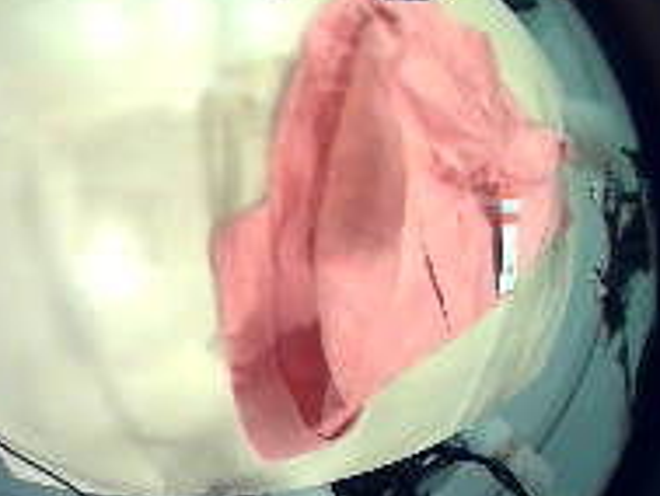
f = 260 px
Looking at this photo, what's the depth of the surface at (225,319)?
Approximately 15.6 cm.

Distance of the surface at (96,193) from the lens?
It's about 11.2 cm away.

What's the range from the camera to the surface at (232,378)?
It's roughly 14.7 cm from the lens.

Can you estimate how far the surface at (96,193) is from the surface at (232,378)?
Estimated: 15.0 cm.

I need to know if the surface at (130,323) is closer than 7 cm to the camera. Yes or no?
No.

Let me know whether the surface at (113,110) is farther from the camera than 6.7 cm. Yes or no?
Yes.

